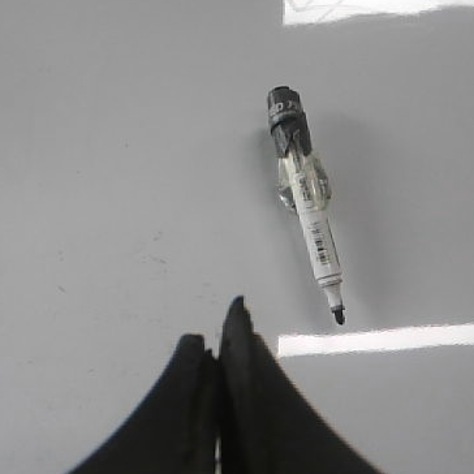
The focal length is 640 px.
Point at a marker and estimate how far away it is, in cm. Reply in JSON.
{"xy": [305, 192], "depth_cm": 35.2}
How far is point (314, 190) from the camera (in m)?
0.35
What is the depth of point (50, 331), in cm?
36.2
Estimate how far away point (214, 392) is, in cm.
11.2
